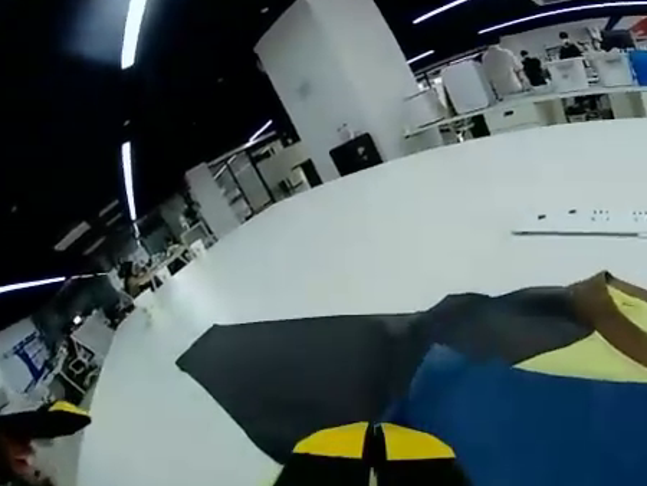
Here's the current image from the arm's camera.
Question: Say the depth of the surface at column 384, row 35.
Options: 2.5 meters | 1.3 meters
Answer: 2.5 meters

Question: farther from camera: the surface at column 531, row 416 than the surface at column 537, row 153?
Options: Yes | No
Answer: No

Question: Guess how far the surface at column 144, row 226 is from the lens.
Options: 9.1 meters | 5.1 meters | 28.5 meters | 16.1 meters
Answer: 5.1 meters

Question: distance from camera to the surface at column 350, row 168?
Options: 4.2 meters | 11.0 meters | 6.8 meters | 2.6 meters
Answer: 2.6 meters

